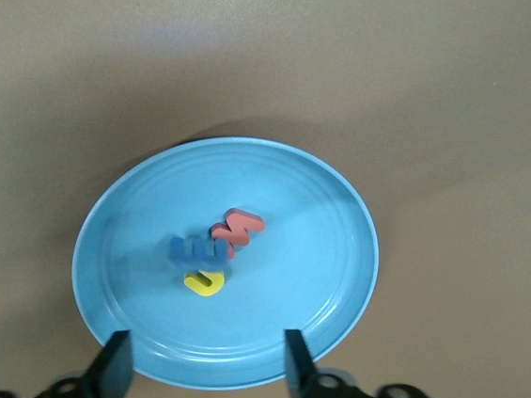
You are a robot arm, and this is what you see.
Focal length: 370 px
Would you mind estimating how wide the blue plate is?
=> 194 millimetres
